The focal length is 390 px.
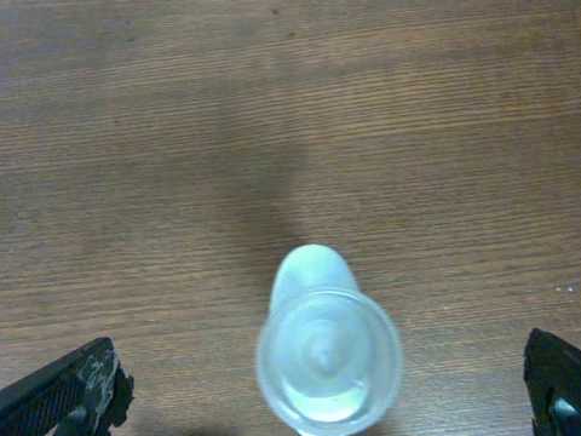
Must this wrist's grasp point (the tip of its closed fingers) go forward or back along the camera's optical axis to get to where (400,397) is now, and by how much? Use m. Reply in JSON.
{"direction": "forward", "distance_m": 0.112}

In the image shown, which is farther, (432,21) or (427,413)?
(432,21)

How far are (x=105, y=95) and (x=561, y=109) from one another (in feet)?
0.938

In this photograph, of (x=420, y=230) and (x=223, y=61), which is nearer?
(x=420, y=230)

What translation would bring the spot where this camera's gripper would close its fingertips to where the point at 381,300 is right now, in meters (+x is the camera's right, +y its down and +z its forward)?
(0.048, 0.012, 0.123)

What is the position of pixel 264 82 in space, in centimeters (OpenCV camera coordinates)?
(-1.6, -8.5, 24.8)

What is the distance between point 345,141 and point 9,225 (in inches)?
8.03

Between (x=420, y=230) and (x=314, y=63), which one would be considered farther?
(x=314, y=63)

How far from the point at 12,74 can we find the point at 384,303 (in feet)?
0.888

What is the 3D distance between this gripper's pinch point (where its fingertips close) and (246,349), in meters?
0.128

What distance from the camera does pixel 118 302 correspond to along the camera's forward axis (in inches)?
8.74

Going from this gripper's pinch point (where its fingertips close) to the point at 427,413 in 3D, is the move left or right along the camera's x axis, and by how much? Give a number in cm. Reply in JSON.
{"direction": "right", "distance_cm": 6.9}

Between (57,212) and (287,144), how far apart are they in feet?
0.463

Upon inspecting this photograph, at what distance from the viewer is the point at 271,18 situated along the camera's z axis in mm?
258

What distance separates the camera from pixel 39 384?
71 millimetres

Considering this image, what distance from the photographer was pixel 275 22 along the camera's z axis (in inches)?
10.12

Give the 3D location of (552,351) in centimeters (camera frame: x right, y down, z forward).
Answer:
(5.4, 2.7, 7.8)

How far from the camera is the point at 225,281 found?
0.222 metres

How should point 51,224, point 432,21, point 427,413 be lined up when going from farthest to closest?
point 432,21 > point 51,224 > point 427,413

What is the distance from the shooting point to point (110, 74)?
25.2 cm

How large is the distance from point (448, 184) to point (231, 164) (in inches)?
5.11

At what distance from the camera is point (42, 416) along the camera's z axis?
0.066 m

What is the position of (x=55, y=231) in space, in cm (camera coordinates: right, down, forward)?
(-13.6, 0.8, 23.2)

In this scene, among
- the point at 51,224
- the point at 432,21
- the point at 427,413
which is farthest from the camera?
the point at 432,21

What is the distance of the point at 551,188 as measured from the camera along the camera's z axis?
228 mm

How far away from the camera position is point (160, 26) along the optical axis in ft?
0.851
